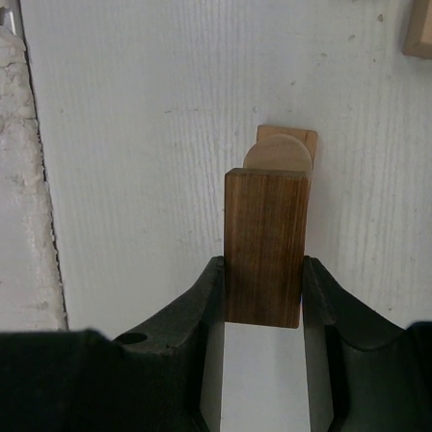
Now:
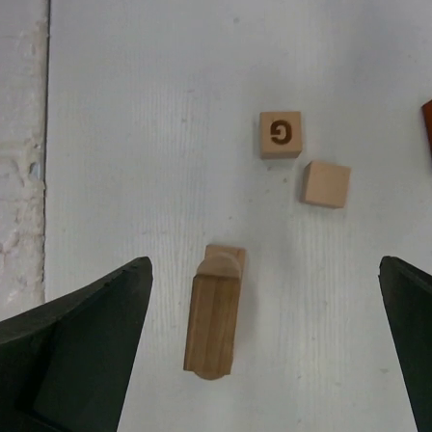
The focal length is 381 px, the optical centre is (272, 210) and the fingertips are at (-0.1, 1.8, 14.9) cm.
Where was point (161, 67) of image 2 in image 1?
out of view
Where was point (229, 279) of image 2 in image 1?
[289, 176]
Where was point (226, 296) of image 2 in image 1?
[283, 204]
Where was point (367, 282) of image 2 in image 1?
out of view
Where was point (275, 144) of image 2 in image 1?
out of view
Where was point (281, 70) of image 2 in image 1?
out of view
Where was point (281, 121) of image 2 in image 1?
out of view
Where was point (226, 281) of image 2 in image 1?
[282, 180]
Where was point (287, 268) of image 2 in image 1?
[380, 158]
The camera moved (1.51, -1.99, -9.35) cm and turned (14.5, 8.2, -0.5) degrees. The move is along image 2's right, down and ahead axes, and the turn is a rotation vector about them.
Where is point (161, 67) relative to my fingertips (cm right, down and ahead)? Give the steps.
In image 1: out of view, so can't triangulate
Depth by eye ≈ 29.7 cm
Right of the camera ≈ -8.7 cm
Down from the camera ≈ -11.3 cm
From the fingertips = (right, down, depth) - fingertips = (-8.7, -11.3, 29.7) - (-0.1, 1.8, 14.9) = (-8.6, -13.1, 14.8) cm
Would closing now pinch that exact spot? no
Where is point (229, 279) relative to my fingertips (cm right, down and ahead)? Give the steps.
In image 1: (289, 176)
Lens distortion: small
Corrected for the turn = (289, 176) rotated by (-14.5, -8.2, 0.5) degrees = (234, 273)
Shift in y = 273 - 279 = -6 px, too small to triangulate
Depth by eye ≈ 24.2 cm
Right of the camera = (x - centre x) * depth / focal length = (229 - 272) * 24.2 / 381 = -2.7 cm
Down from the camera = (y - centre y) * depth / focal length = (279 - 210) * 24.2 / 381 = 4.4 cm
From the fingertips = (right, down, depth) - fingertips = (-2.7, 4.4, 24.2) - (-0.1, 1.8, 14.9) = (-2.6, 2.6, 9.3) cm
Would closing now pinch that exact spot? no
